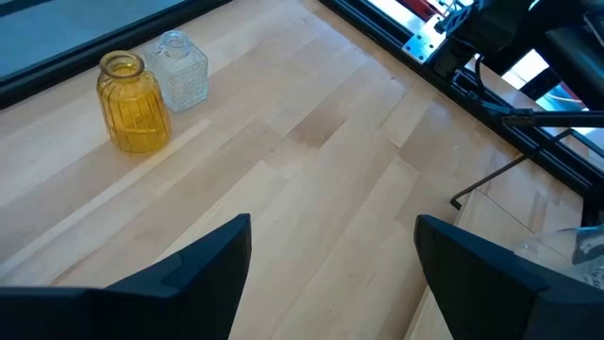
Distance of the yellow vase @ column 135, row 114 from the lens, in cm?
30.8 centimeters.

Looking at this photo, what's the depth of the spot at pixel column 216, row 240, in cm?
8.2 centimeters.

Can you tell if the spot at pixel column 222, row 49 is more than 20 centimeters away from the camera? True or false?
True.

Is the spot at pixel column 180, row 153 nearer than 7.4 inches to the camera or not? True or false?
False.

